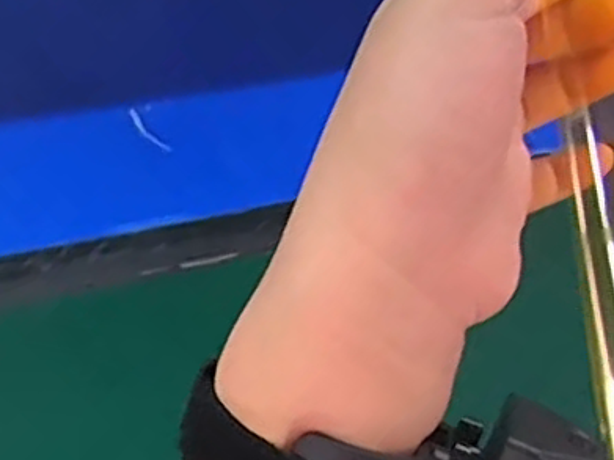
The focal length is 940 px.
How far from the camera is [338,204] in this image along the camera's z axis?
0.203m

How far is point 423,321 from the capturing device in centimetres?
21.2

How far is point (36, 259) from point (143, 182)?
0.304ft

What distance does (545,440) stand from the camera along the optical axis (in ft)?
0.759

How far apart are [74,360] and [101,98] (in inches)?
9.28

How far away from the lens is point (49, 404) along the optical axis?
0.435 m

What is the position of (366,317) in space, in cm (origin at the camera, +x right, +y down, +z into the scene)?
(1.3, 2.0, 20.7)

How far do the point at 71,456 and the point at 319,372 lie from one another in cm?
24.6

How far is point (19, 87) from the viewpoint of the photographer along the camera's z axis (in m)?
0.640

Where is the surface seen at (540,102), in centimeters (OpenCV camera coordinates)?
(7.1, -3.8, 28.8)

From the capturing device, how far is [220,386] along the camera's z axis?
0.723 feet

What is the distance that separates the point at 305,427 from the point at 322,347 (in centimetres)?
1.9

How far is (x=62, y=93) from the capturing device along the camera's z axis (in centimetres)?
63.6

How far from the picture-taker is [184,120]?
0.627 metres

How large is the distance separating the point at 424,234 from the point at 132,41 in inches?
19.35

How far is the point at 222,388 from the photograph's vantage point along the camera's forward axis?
0.220 m

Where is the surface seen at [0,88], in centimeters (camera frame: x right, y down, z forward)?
(-20.2, -9.2, 64.1)

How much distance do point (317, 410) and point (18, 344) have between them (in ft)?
0.945
